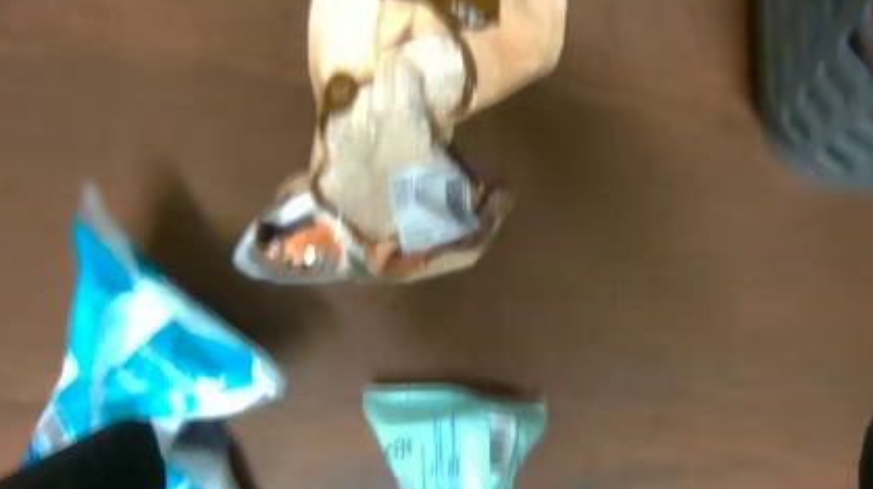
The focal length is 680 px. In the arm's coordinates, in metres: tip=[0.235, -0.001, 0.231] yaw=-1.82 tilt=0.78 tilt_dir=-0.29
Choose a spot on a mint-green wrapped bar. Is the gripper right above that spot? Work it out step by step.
Mint-green wrapped bar: pixel (459, 481)
Going straight down, the gripper lands at: (454, 452)
Error right in the image ≈ 0.002 m
Error up in the image ≈ -0.012 m
Image right, in the arm's axes = (cos(yaw), sin(yaw)) = (cos(-1.82), sin(-1.82)) = (-0.247, -0.969)
Image up, in the arm's axes = (-sin(yaw), cos(yaw)) = (0.969, -0.247)
Move = error right * image right + error up * image up = 0.002 * (-0.247, -0.969) + (-0.012) * (0.969, -0.247) = (-0.012, 0.001) m
Target = tip + move = (0.235, -0.001) + (-0.012, 0.001) = (0.223, 0.000) m
Length of the move = sqrt((-0.012)^2 + 0.001^2) = 0.012 m
Lined up (within 0.02 m)? 0.012 < 0.02, so yes
